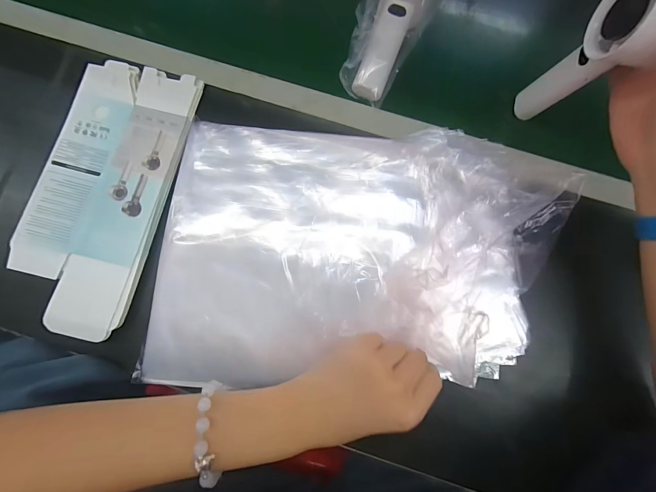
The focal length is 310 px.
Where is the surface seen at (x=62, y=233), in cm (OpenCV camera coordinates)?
(-25.7, -1.2, 29.9)

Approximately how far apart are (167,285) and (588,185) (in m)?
0.461

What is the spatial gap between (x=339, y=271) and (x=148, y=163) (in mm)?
224

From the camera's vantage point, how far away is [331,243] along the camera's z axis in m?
0.279

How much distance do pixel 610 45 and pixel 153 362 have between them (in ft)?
1.504

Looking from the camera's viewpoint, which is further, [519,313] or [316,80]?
[316,80]

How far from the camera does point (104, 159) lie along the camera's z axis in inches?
12.40

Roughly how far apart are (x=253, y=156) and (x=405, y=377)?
24.9 cm

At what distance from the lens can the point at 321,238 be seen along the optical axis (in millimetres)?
280

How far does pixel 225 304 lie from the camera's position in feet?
0.928

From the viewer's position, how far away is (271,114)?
13.41 inches

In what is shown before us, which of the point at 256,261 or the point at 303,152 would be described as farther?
the point at 303,152

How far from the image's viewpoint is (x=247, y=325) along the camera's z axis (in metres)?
0.283

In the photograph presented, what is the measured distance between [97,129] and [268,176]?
18.7 cm

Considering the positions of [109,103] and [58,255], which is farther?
[109,103]

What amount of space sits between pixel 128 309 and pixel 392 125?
327mm

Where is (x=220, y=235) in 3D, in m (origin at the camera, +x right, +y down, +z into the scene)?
(-0.097, -0.010, 0.279)

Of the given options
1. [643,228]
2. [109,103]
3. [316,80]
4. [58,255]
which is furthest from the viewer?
[316,80]

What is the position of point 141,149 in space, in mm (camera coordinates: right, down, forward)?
(-191, -99, 317)

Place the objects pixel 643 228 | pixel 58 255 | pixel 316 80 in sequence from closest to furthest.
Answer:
pixel 643 228
pixel 58 255
pixel 316 80

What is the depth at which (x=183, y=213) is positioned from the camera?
0.959 ft

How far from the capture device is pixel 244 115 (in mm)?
341

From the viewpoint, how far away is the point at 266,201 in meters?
0.293
